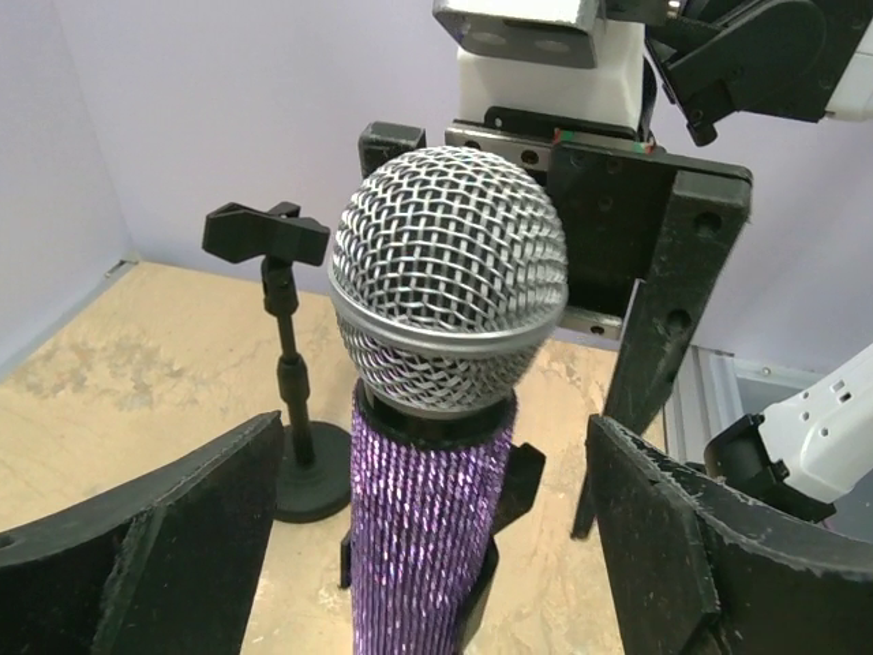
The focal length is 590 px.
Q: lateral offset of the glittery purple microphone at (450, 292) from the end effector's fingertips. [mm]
5 millimeters to the right
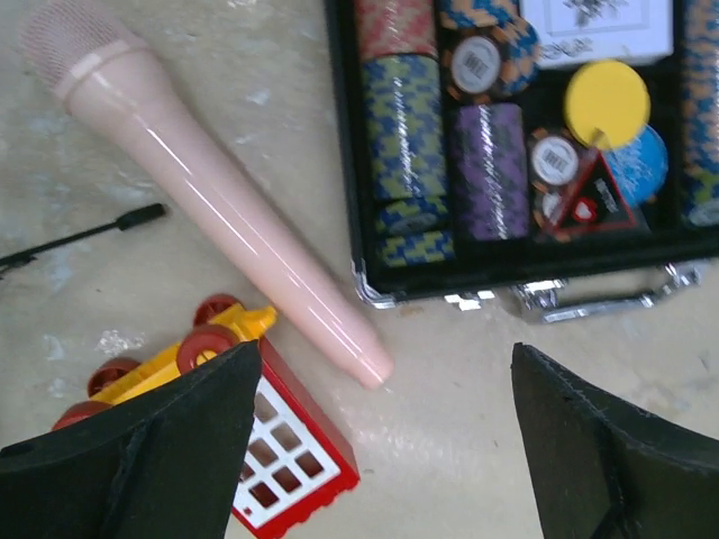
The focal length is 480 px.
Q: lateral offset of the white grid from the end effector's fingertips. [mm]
75 millimeters to the left
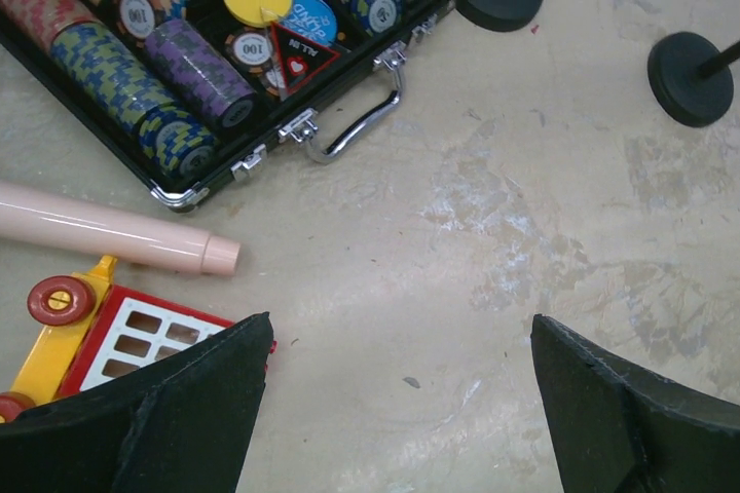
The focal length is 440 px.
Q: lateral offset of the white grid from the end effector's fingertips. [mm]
161 millimeters to the left
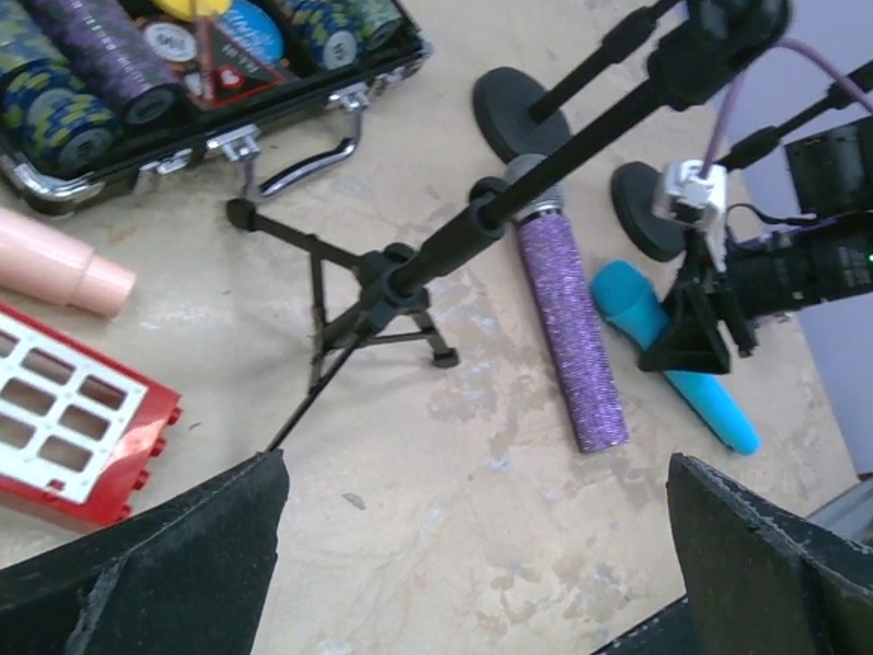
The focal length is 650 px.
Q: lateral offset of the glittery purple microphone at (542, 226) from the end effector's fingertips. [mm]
33 millimeters to the right
